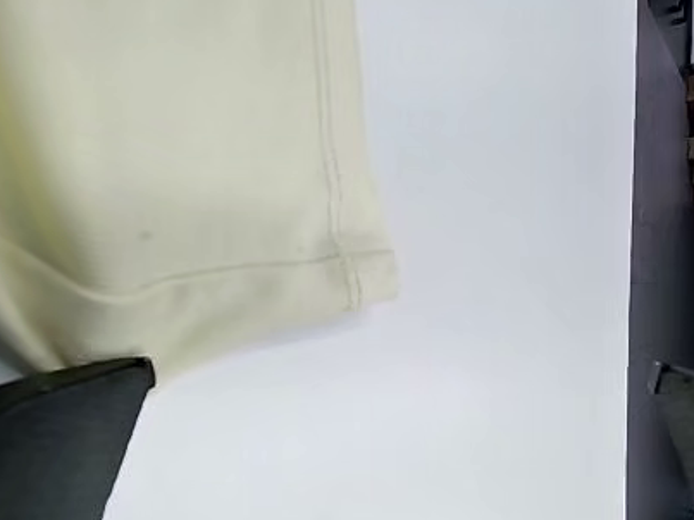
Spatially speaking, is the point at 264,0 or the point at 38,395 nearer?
the point at 38,395

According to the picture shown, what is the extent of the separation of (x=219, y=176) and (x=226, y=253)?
0.016m

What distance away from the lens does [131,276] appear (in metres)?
0.101

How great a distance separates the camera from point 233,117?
0.411 ft

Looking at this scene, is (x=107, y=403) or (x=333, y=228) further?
(x=333, y=228)

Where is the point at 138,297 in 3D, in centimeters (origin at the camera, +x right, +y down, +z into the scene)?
(-3.8, 0.7, 10.2)

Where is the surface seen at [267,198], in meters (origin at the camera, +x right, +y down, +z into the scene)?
(-0.018, -0.014, 0.129)

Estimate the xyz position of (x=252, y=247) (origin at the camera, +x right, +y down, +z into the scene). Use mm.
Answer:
(-21, -2, 124)

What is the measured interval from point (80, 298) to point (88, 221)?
13mm

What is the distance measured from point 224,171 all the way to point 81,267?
3.7 centimetres

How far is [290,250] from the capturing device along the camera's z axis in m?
0.133

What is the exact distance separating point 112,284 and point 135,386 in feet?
0.069

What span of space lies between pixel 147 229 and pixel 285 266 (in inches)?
1.36

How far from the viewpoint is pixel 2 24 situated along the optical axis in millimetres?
96

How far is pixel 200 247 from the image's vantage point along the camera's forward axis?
11.4 cm

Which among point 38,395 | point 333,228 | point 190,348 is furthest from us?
point 333,228

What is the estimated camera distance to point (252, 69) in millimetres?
131

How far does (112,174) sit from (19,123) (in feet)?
0.048

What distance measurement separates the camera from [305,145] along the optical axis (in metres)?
0.141

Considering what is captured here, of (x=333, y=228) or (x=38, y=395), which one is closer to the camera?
(x=38, y=395)

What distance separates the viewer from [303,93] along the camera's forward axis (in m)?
0.143

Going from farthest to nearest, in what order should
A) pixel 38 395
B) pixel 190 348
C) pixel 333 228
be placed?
pixel 333 228 → pixel 190 348 → pixel 38 395

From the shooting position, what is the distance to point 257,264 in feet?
0.410
